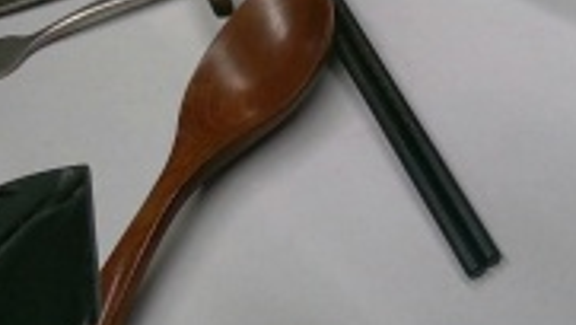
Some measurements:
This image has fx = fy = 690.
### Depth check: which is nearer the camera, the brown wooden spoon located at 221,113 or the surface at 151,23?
The brown wooden spoon located at 221,113

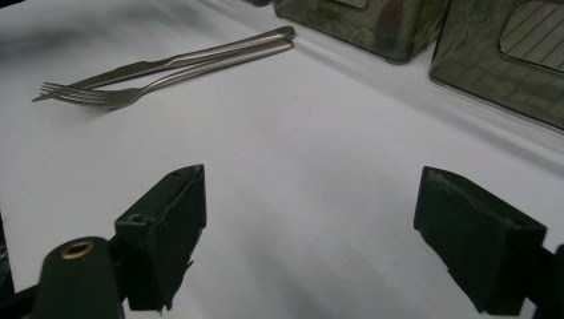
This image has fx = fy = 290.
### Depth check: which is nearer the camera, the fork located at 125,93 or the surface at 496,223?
The surface at 496,223

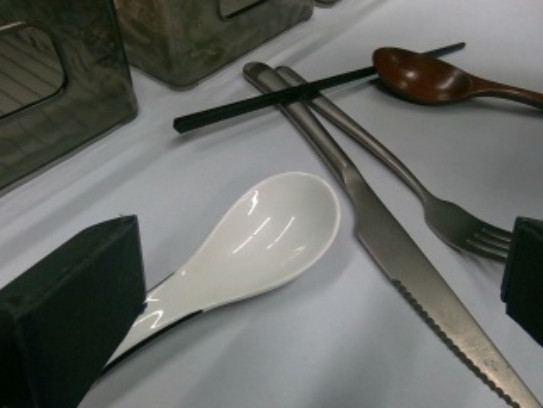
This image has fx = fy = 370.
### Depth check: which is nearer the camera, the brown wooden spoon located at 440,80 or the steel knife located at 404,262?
The steel knife

